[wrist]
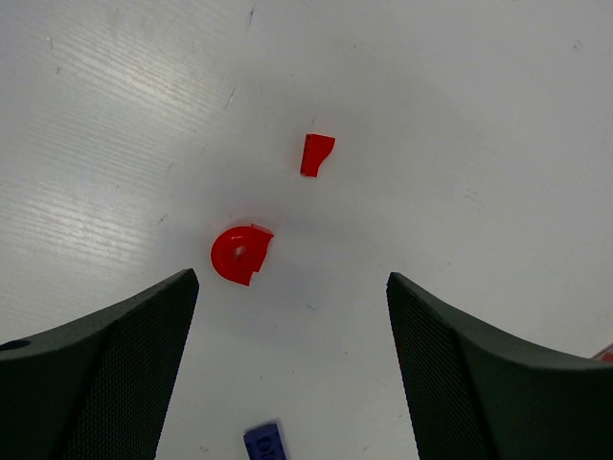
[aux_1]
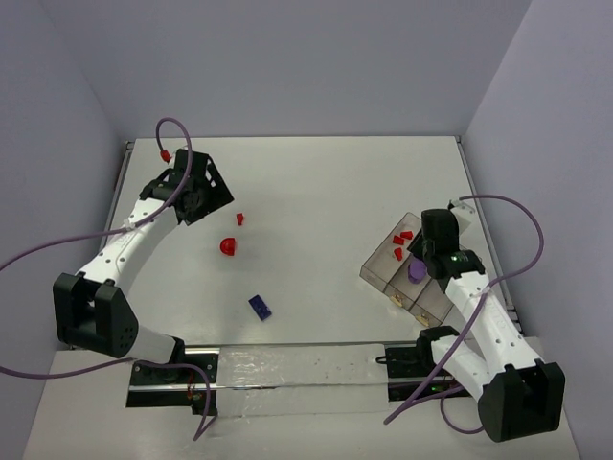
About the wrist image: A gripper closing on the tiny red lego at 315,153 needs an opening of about 18 mm.
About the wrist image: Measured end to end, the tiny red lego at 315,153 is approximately 31 mm.
